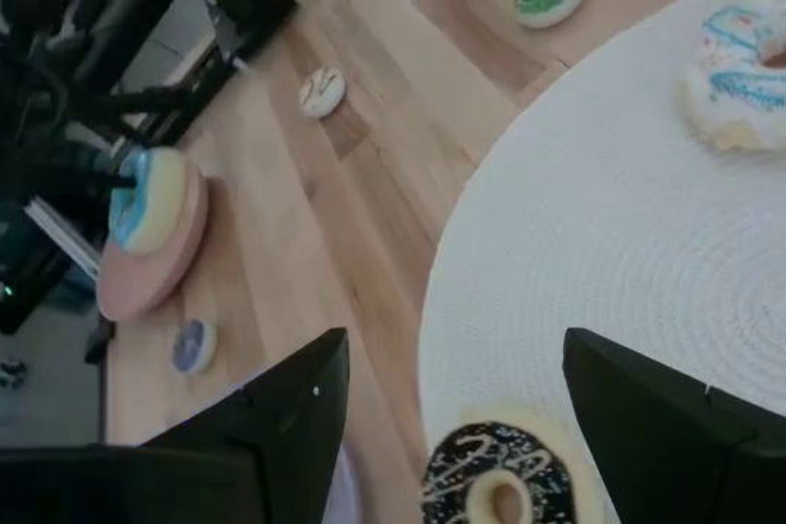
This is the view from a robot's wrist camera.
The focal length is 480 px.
Q1. Lining up with the chocolate donut at (x=498, y=478) — what's the left/right and up/down move for the gripper?
[1] right by 2.7 cm, down by 10.4 cm
[2] right by 2.7 cm, up by 10.4 cm
[3] left by 2.7 cm, down by 10.4 cm
[4] left by 2.7 cm, up by 10.4 cm
A1. 1

Q2. How far ahead of your fingertips is the chocolate donut at (x=498, y=478), counting only the way the gripper faces?
[1] 16.9 cm
[2] 26.9 cm
[3] 10.7 cm
[4] 6.7 cm
A2. 4

